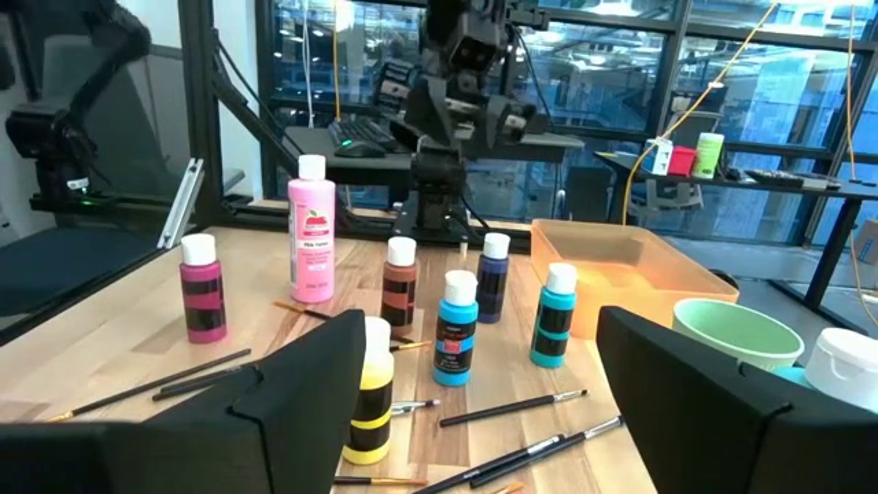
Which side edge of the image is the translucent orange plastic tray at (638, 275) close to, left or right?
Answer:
Right
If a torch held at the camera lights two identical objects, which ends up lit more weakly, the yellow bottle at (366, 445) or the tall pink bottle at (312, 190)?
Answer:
The tall pink bottle
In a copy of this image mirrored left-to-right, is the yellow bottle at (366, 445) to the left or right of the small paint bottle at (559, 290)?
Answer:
Right
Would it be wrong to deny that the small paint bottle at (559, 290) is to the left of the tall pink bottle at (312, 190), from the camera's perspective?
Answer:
No
